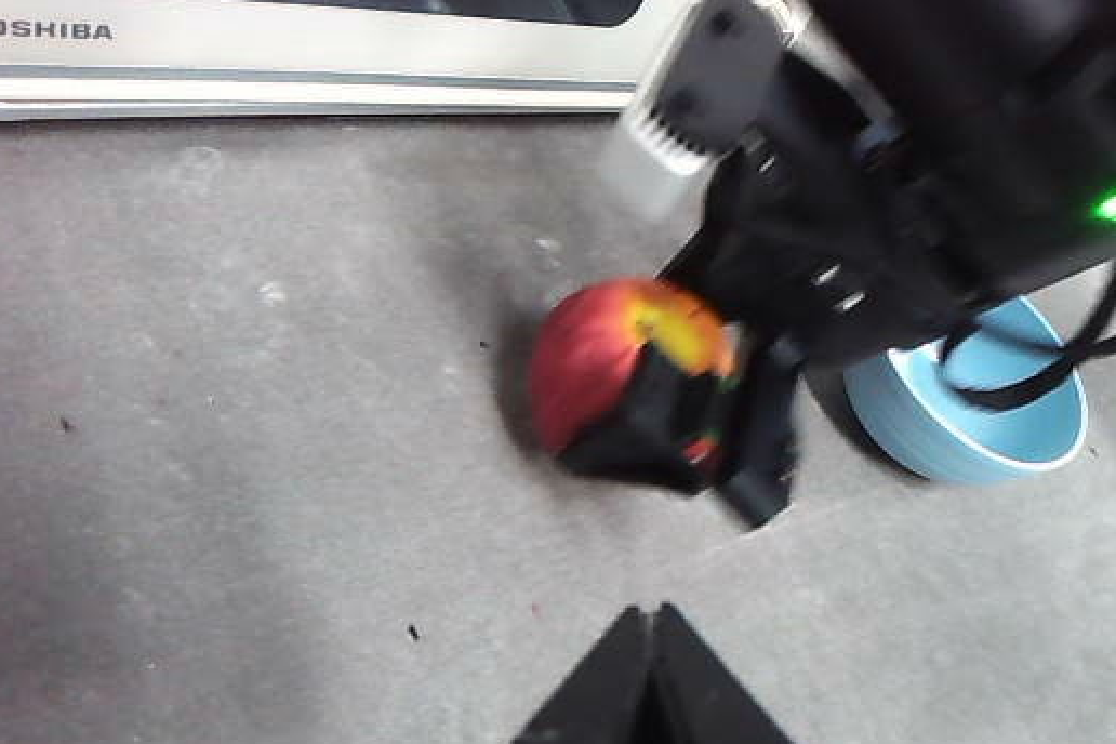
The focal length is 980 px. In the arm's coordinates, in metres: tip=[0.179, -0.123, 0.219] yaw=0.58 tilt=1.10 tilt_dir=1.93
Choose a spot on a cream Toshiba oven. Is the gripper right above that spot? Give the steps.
Cream Toshiba oven: at (269, 35)
Where the gripper would land: below the picture
Error right in the picture ≈ -0.097 m
Error up in the picture ≈ 0.268 m
Picture right, in the arm's axes = (cos(yaw), sin(yaw)) = (cos(0.58), sin(0.58)) = (0.836, 0.548)
Picture up, in the arm's axes = (-sin(yaw), cos(yaw)) = (-0.548, 0.836)
Move = error right × picture right + error up × picture up = -0.097 × (0.836, 0.548) + 0.268 × (-0.548, 0.836) = (-0.228, 0.171) m
New position = tip + move = (0.179, -0.123) + (-0.228, 0.171) = (-0.049, 0.048) m
Distance to move = √((-0.228)² + 0.171²) = 0.285 m
Lined up (within 0.02 m)? 0.285 ≥ 0.02, so no
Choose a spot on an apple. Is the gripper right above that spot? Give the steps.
Apple: at (593, 355)
Where the gripper would land: below the picture
Error right in the picture ≈ 0.030 m
Error up in the picture ≈ 0.155 m
Picture right, in the arm's axes = (cos(yaw), sin(yaw)) = (cos(0.58), sin(0.58)) = (0.836, 0.548)
Picture up, in the arm's axes = (-sin(yaw), cos(yaw)) = (-0.548, 0.836)
Move = error right × picture right + error up × picture up = 0.030 × (0.836, 0.548) + 0.155 × (-0.548, 0.836) = (-0.060, 0.146) m
New position = tip + move = (0.179, -0.123) + (-0.060, 0.146) = (0.119, 0.023) m
Distance to move = √((-0.060)² + 0.146²) = 0.158 m
Lined up (within 0.02 m)? 0.158 ≥ 0.02, so no
